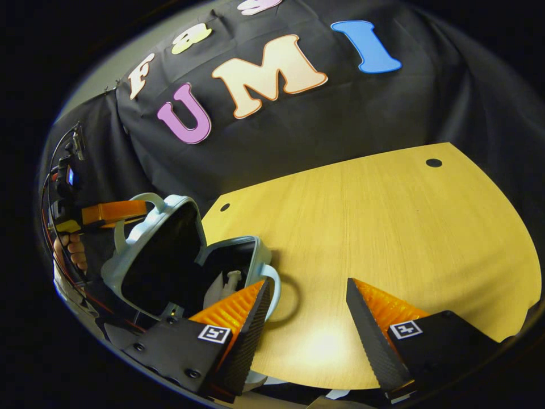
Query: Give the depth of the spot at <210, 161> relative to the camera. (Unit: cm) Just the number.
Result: 86.3
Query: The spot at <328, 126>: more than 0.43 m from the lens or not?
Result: yes
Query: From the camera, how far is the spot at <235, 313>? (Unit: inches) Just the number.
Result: 3.7
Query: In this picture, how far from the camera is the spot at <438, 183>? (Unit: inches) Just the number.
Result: 13.7
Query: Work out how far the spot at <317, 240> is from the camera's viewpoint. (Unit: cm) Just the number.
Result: 44.0
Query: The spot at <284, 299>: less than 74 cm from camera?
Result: yes
